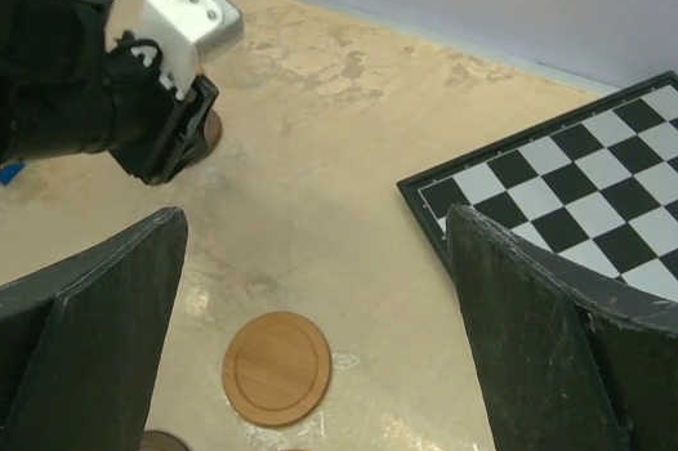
Am I, at my fingertips, closer than 21 inches to the tan coaster seen at (277,357)? -> yes
